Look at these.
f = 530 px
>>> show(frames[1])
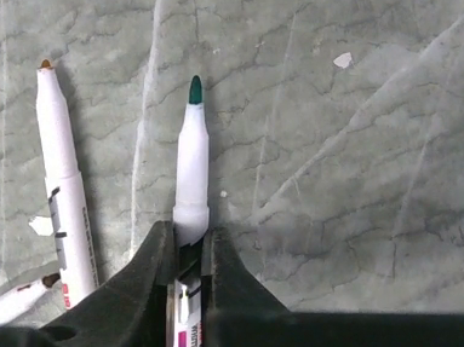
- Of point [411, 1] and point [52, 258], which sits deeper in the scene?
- Point [52, 258].
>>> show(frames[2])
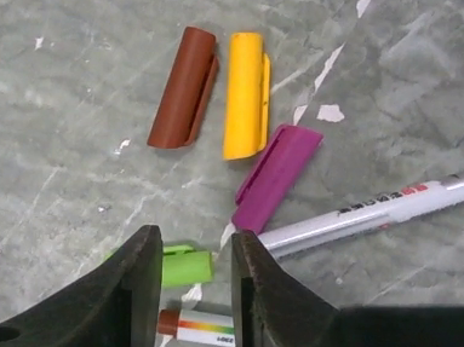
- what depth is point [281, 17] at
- 18.0 centimeters.
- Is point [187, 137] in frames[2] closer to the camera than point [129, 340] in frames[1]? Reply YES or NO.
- NO.
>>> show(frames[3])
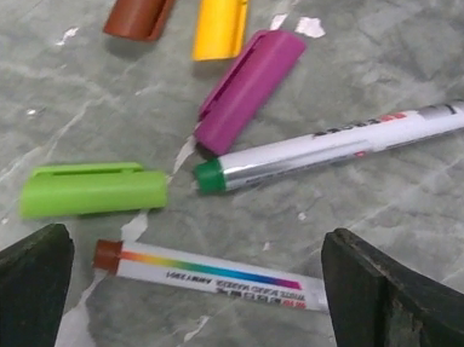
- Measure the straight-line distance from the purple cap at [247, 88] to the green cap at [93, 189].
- 5.4 centimeters.
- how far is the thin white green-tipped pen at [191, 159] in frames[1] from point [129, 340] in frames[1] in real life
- 7.3 centimeters.
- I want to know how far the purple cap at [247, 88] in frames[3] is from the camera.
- 15.5 centimeters.
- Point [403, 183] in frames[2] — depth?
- 18.6 centimeters.
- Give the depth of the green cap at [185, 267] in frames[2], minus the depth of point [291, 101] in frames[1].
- 4.5 centimeters.
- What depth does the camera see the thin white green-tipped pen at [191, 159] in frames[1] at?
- 14.0 centimeters.
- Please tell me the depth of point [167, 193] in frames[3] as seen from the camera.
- 16.4 centimeters.
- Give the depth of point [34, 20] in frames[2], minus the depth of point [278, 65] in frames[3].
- 2.8 centimeters.
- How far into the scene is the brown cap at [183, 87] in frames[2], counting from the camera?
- 17.5 centimeters.
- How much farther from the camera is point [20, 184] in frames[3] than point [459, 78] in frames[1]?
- 2.1 centimeters.
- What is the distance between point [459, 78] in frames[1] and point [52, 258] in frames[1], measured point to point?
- 12.6 centimeters.
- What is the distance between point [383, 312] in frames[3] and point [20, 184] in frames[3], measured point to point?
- 11.1 centimeters.
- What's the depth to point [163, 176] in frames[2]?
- 18.9 centimeters.
